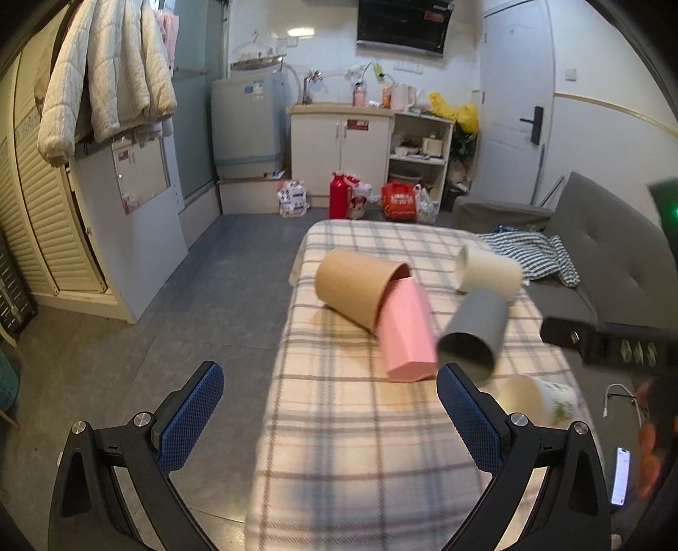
Where in the image can you see the tan cup?
Answer:
(x=358, y=288)
Where in the image do you see a plaid-covered table, and how far from the camera (in millimetres)?
Answer:
(x=339, y=445), 197 millimeters
Give the depth of the cream cup seen at (x=487, y=273) relative to the camera. In millimetres, please. No need to be exact. Tell me briefly.
Answer:
The distance from the camera to the cream cup seen at (x=487, y=273) is 319 millimeters.
Locate a white printed cup with one point.
Answer:
(x=539, y=398)
